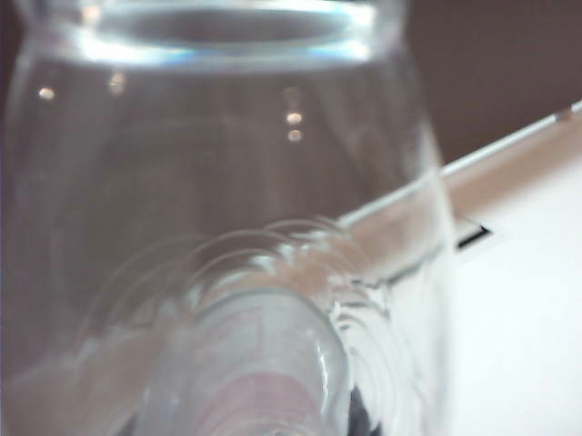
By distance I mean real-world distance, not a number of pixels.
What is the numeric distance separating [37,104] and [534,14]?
62.1 cm

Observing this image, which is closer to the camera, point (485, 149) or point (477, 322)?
point (477, 322)

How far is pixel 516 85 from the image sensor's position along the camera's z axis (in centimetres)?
57.4

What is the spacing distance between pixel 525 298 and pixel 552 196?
188 millimetres

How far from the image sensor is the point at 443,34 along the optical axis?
480 millimetres

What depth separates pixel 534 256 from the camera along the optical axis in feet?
1.366

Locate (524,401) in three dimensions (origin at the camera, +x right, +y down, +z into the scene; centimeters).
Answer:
(15.9, 13.0, 29.3)

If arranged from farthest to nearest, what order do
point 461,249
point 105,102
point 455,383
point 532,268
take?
point 105,102 > point 461,249 > point 532,268 > point 455,383

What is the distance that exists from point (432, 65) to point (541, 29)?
18.4cm

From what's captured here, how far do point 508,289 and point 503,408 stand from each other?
128 mm

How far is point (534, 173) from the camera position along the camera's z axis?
55.0 centimetres

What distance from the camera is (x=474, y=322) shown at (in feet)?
1.194

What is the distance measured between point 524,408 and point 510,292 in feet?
0.393

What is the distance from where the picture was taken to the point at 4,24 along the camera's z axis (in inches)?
12.41

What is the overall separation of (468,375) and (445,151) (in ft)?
1.099

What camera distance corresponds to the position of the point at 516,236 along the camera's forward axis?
0.450m

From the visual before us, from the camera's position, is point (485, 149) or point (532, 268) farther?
point (485, 149)

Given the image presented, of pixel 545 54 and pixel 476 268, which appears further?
pixel 545 54

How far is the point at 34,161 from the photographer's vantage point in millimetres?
483

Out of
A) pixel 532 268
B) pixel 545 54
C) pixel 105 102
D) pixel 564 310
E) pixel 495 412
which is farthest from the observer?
pixel 545 54

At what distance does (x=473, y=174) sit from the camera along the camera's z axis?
1.917ft

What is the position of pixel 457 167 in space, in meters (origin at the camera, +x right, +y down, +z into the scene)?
(0.230, -0.075, 0.599)

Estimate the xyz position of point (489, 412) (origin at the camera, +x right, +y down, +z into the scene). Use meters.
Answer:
(0.135, 0.137, 0.292)
